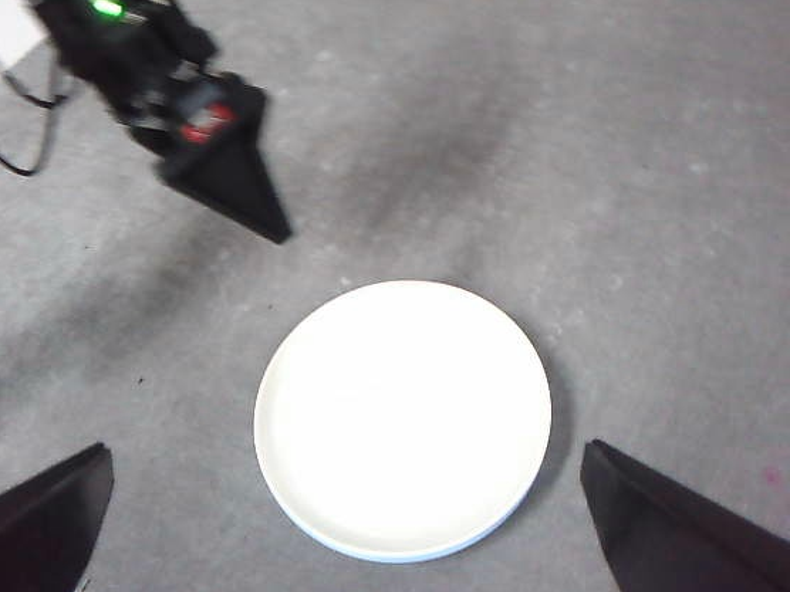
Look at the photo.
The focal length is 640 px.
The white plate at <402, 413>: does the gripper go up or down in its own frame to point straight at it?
down

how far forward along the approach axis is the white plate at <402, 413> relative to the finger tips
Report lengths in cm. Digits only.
29.9

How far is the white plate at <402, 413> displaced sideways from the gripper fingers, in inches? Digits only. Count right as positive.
+1.6

